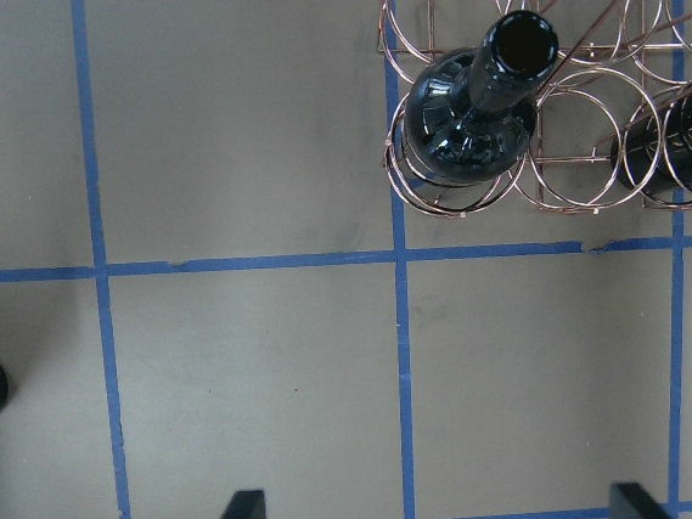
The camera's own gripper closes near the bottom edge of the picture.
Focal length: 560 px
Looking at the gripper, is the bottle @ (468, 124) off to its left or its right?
right
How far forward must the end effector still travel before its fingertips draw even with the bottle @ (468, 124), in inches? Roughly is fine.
5
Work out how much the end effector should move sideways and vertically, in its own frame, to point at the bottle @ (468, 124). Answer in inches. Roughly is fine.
1 to the right and 5 up
